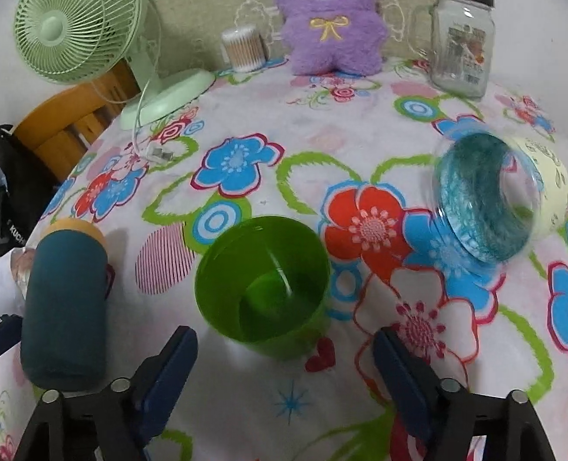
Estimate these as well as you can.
Looking from the camera, how much further away is the floral tablecloth at (374, 105) than the point at (61, 330) in inches? Leave out the unit.
5.5
What's the spatial distance between the point at (270, 176) and the point at (113, 150) in inches? Leave out the unit.
10.5
Is the point at (113, 150) more than 6 inches from where the picture was taken?
Yes
How far is it from the point at (136, 183) over to the floral tablecloth at (374, 105) in inches? Leave out the unit.
9.8
For this image, determine the depth of the point at (278, 440). [inches] Leave out the unit.
3.6
Is the separation between the point at (136, 183) and the camera under 4.5 inches?
No
